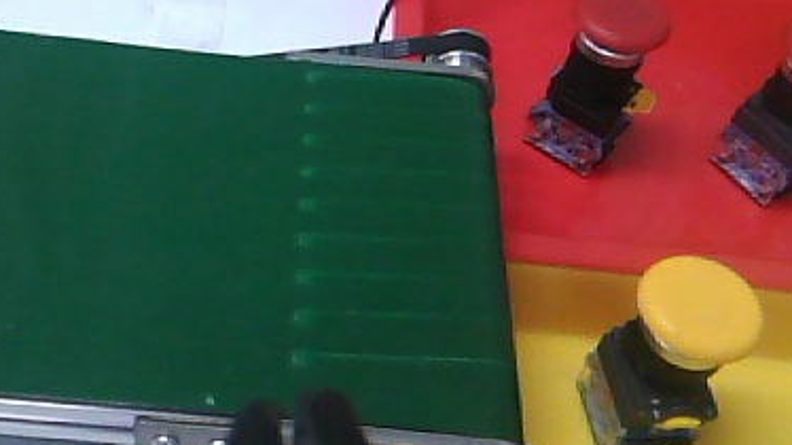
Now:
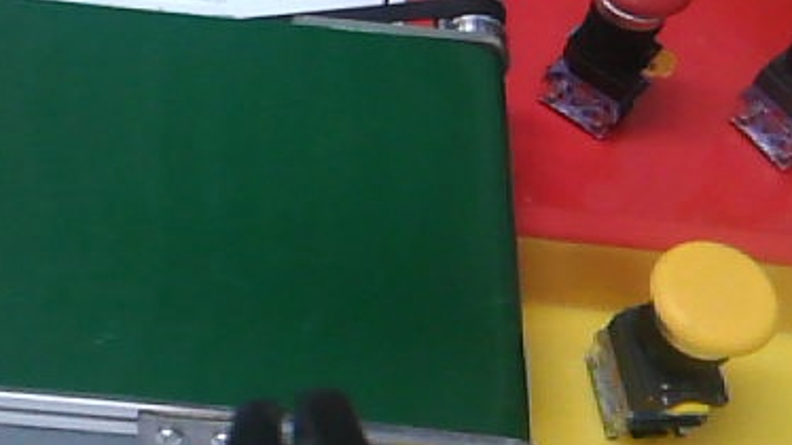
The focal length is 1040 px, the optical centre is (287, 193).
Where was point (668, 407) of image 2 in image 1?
[659, 422]
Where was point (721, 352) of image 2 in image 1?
[709, 361]
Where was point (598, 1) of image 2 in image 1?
[579, 40]
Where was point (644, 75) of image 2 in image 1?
[625, 112]
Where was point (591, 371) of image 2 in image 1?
[583, 395]
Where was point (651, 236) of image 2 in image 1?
[636, 262]
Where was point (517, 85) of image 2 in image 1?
[503, 124]
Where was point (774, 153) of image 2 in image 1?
[753, 189]
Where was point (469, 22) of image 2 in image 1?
[455, 57]
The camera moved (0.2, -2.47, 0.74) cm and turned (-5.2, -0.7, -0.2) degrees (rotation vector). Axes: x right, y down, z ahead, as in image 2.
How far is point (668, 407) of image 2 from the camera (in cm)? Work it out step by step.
In image 1: (659, 422)
Lens distortion: small
With the camera's turn undone = (659, 422) rotated by (5.2, 0.7, 0.2) degrees = (667, 327)
Disparity in y = 327 - 407 = -80 px
Pixels from centre = 327 - 193 = 134 px
Depth = (focal length · move down - pixels from centre · move ahead) / disparity = (1040 · (-2.47) - 134 · 0.74) / (-80) = (-2568.8 - 99.16) / (-80) = -2667.96 / (-80) = 33.3 cm
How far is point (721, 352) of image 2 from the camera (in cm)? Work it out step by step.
In image 1: (709, 361)
Lens distortion: small
With the camera's turn undone = (709, 361) rotated by (5.2, 0.7, 0.2) degrees = (719, 267)
Disparity in y = 267 - 352 = -85 px
Pixels from centre = 267 - 193 = 74 px
Depth = (focal length · move down - pixels from centre · move ahead) / disparity = (1040 · (-2.47) - 74 · 0.74) / (-85) = (-2568.8 - 54.76) / (-85) = -2623.56 / (-85) = 30.9 cm
